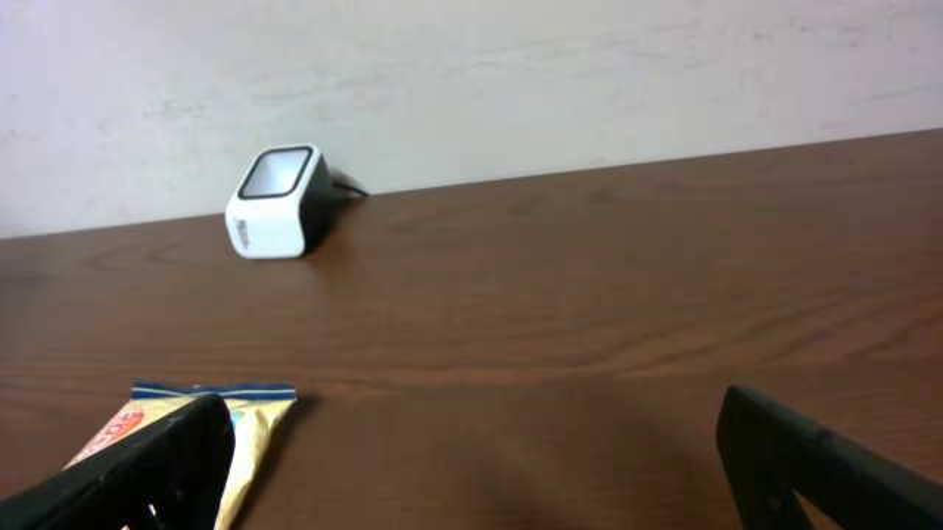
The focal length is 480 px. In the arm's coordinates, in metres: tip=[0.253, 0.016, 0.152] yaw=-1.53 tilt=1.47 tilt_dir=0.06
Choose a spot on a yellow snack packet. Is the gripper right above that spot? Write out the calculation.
Yellow snack packet: at (260, 402)
Spot straight below the gripper: below the picture
Gap right in the picture ≈ -0.156 m
Gap up in the picture ≈ 0.151 m
Picture right, in the arm's axes = (cos(yaw), sin(yaw)) = (cos(-1.53), sin(-1.53)) = (0.041, -0.999)
Picture up, in the arm's axes = (-sin(yaw), cos(yaw)) = (0.999, 0.041)
Move = gap right × picture right + gap up × picture up = -0.156 × (0.041, -0.999) + 0.151 × (0.999, 0.041) = (0.144, 0.162) m
Target = tip + move = (0.253, 0.016) + (0.144, 0.162) = (0.397, 0.178) m
Length of the move = √(0.144² + 0.162²) = 0.217 m
Lined up (within 0.02 m)? 0.217 ≥ 0.02, so no
